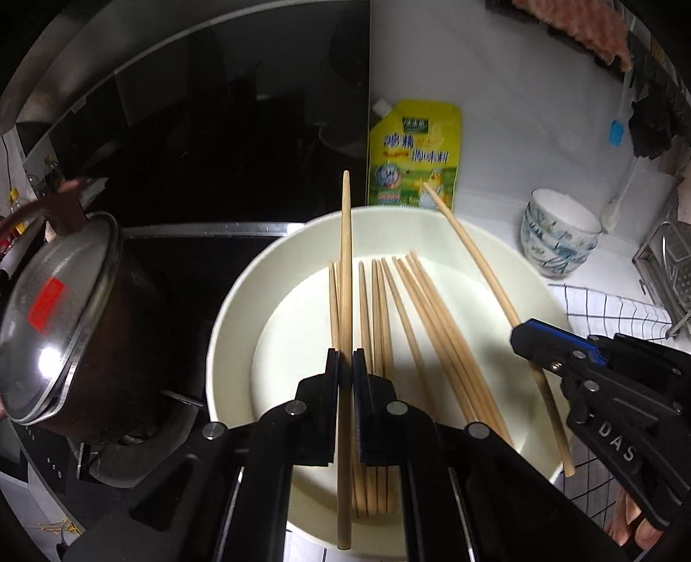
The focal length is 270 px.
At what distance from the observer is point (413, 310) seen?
24.6cm

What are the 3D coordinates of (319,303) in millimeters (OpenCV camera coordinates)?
(-25, 13, 252)

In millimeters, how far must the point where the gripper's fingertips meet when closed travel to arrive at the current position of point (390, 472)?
107

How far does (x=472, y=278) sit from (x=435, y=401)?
0.144m

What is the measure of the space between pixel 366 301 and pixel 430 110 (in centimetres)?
25.8

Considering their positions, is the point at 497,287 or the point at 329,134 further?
the point at 329,134

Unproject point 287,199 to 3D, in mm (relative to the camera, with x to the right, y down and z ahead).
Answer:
(-72, -114, 315)

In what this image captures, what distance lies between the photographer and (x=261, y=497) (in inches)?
1.69

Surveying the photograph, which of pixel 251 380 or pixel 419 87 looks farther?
pixel 419 87

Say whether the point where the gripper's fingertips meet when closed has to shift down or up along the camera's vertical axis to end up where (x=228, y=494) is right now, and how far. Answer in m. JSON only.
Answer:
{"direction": "down", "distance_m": 0.025}

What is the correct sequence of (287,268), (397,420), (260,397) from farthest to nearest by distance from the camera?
(287,268) > (260,397) > (397,420)

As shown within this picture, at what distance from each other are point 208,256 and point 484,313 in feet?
1.143

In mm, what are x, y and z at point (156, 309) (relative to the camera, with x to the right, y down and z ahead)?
(-159, 16, 182)

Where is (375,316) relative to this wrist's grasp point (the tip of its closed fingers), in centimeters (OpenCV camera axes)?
(2.8, -1.0, 11.0)

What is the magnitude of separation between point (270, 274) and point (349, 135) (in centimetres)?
16.6

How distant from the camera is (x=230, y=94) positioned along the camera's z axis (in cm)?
20.9

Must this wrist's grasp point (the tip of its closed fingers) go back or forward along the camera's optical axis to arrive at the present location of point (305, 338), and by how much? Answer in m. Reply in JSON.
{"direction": "forward", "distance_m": 0.099}

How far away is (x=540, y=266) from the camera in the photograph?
28.9 centimetres

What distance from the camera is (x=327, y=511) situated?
13.7 cm

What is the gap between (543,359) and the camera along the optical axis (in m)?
0.102

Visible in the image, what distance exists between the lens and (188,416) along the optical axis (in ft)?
0.529

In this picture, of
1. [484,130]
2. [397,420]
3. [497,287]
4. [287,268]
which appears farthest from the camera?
[484,130]

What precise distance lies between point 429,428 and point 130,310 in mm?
187

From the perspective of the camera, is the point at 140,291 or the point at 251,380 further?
the point at 251,380

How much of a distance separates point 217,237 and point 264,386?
9.82 inches

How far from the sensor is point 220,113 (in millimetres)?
228

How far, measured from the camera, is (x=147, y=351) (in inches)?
5.98
